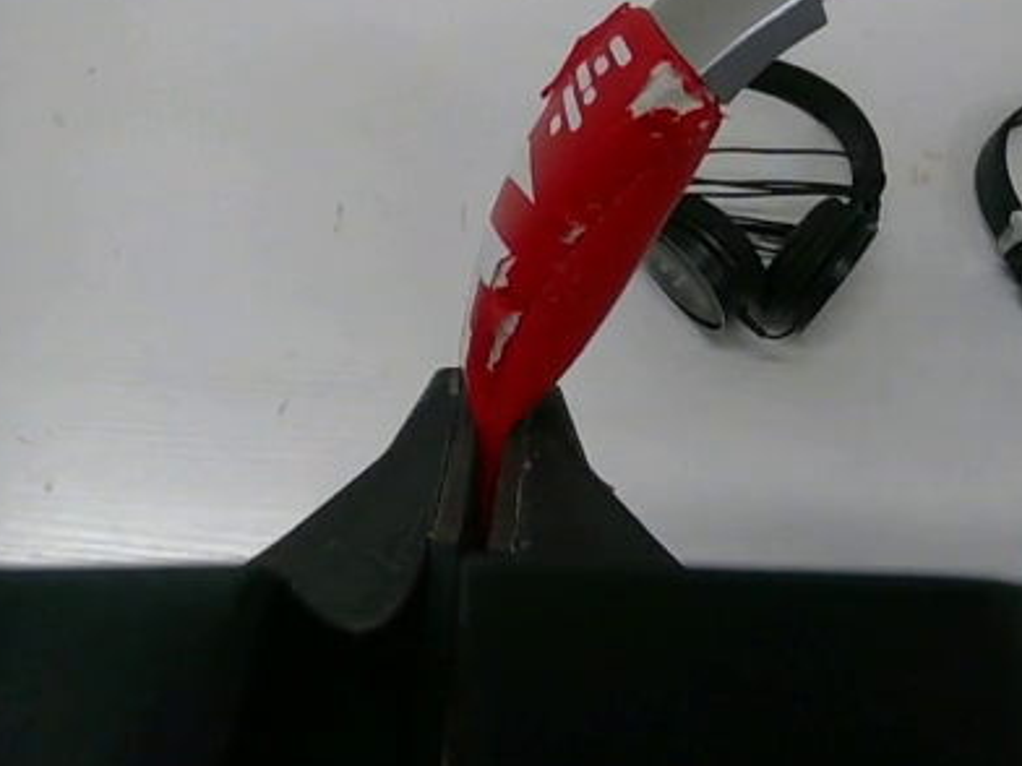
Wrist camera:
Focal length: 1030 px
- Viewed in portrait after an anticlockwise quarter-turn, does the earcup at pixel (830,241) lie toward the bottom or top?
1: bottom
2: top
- 2: top
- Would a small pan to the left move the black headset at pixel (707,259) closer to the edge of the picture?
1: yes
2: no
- 1: yes
